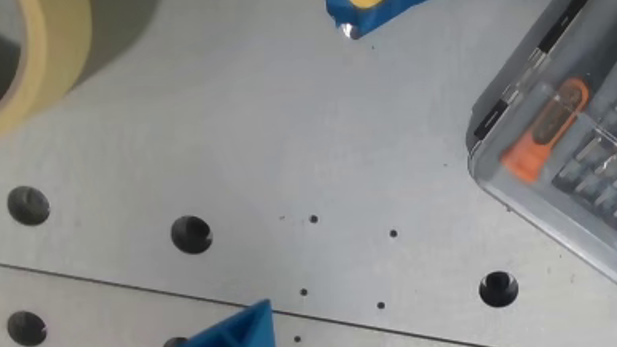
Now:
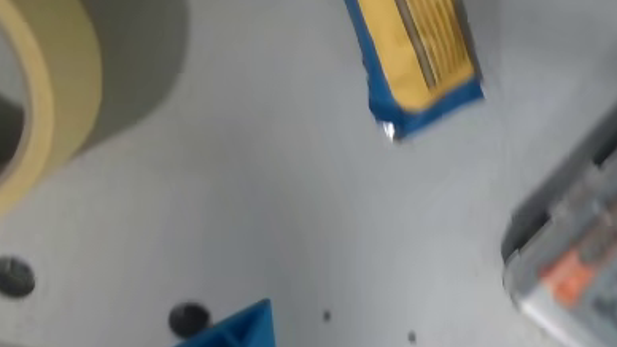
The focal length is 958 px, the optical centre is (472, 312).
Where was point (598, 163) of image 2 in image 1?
[544, 48]
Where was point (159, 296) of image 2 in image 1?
[161, 214]
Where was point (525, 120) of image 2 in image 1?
[475, 15]
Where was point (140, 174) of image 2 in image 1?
[132, 98]
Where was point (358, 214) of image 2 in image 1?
[332, 119]
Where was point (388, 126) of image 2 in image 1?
[346, 27]
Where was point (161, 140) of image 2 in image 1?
[147, 65]
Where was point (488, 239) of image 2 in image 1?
[454, 133]
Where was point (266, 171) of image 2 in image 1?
[244, 85]
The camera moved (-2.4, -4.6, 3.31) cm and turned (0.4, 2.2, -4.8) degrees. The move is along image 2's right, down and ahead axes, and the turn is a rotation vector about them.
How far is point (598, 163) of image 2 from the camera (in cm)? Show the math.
In image 1: (544, 48)
Lens distortion: small
Without the rotation = (544, 48) rotated by (-0.4, -2.2, 4.8) degrees = (528, 61)
Shift in y = 61 - 163 = -102 px
Pixels from centre = 61 - 312 = -251 px
Depth = (focal length · move down - pixels from centre · move ahead) / shift = (958 · (-4.6) - (-251) · 3.31) / (-102) = (-4406.8 - (-830.81)) / (-102) = -3575.99 / (-102) = 35.1 cm
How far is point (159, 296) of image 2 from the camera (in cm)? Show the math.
In image 1: (161, 214)
Lens distortion: small
Without the rotation = (161, 214) rotated by (-0.4, -2.2, 4.8) degrees = (129, 192)
Shift in y = 192 - 296 = -104 px
Pixels from centre = 192 - 312 = -120 px
Depth = (focal length · move down - pixels from centre · move ahead) / shift = (958 · (-4.6) - (-120) · 3.31) / (-104) = (-4406.8 - (-397.2)) / (-104) = -4009.6 / (-104) = 38.6 cm
